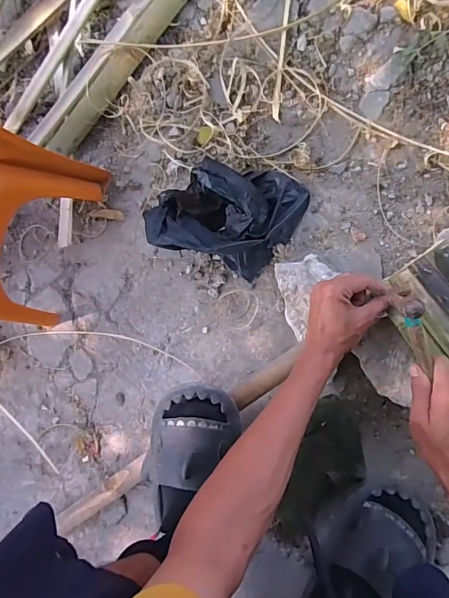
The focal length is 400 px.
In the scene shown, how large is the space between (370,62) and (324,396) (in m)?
0.527

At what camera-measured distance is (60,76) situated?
72.8cm

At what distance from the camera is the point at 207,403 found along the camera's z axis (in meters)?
0.568

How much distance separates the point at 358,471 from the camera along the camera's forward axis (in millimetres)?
615

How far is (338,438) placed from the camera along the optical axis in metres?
0.596

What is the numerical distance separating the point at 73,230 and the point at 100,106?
22.1 centimetres

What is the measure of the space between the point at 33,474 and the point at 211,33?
0.840 metres

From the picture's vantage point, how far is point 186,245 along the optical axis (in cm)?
58.9

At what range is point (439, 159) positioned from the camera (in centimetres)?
61.1

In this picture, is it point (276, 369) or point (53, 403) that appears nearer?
point (276, 369)

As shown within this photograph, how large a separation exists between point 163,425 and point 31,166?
0.434 meters

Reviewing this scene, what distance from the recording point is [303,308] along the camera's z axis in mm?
594

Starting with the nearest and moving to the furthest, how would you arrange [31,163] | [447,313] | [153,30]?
[447,313], [31,163], [153,30]

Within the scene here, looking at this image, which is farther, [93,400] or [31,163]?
[93,400]

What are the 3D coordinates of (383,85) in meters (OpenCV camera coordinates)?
(0.249, -0.334, 0.619)

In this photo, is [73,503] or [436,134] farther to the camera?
[73,503]

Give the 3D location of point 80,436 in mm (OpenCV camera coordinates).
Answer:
(-262, 251, 722)

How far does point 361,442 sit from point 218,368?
25.4 centimetres

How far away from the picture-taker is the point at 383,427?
61.9 centimetres

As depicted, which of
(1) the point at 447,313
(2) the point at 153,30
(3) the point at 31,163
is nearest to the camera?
(1) the point at 447,313

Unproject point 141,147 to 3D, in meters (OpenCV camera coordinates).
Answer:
(-0.147, -0.269, 0.702)

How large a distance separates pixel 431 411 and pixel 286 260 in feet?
0.995

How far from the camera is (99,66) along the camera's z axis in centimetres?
66.7
